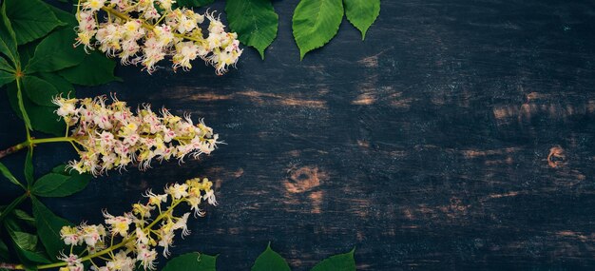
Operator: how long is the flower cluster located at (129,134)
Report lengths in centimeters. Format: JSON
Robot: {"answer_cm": 15.5}
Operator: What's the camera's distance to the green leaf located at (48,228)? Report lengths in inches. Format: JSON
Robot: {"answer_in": 43.3}
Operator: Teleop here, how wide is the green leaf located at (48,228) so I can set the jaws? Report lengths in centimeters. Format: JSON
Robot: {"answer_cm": 3.5}
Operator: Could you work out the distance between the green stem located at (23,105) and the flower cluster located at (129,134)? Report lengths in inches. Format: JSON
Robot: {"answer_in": 5.4}
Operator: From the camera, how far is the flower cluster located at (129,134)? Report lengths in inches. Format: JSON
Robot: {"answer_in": 40.7}
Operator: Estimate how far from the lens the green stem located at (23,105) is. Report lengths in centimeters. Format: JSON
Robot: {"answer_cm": 108.8}
